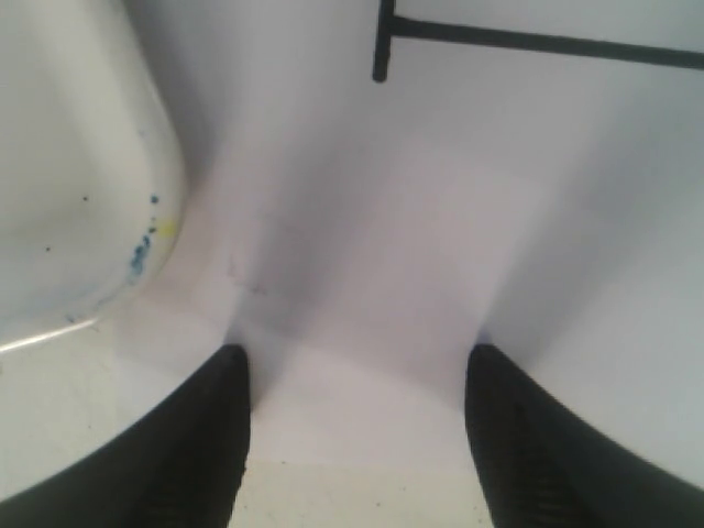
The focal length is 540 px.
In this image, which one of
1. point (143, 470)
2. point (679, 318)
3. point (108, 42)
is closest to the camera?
point (143, 470)

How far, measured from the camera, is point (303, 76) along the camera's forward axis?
0.343 feet

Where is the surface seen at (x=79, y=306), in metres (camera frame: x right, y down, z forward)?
(-0.053, 0.013, 0.107)

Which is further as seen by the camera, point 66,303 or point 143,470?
point 66,303

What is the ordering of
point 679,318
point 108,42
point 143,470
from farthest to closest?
1. point 679,318
2. point 108,42
3. point 143,470

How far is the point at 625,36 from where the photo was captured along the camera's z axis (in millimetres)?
101

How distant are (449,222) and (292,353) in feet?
0.150

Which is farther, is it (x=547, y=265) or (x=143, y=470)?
(x=547, y=265)

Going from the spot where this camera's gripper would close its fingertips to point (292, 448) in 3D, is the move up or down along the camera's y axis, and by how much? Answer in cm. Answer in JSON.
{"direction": "down", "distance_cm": 1.8}

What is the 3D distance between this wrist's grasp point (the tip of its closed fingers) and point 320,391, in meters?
0.011

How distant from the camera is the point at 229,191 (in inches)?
4.39

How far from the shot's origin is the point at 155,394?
126 mm

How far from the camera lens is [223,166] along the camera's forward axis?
110mm

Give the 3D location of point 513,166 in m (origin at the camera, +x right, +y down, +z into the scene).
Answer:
(0.033, -0.015, 0.109)

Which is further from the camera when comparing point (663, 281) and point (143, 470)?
point (663, 281)

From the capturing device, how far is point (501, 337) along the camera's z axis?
120mm

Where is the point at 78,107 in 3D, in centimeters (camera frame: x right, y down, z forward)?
(-5.1, -2.5, 10.4)

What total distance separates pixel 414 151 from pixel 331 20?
29mm

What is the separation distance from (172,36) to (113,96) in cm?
1.6

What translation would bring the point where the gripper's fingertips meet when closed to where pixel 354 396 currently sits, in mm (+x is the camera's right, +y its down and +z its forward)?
(-1, 4, 6)

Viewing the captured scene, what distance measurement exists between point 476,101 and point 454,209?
0.071ft

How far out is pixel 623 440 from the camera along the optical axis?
4.98 inches

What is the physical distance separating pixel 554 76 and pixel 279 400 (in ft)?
0.298

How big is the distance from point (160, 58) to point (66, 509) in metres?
0.078

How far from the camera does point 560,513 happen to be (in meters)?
0.071

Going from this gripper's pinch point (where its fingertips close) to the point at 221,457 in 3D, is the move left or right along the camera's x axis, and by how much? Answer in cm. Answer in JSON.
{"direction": "left", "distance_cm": 2.5}

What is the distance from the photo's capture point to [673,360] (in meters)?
0.120
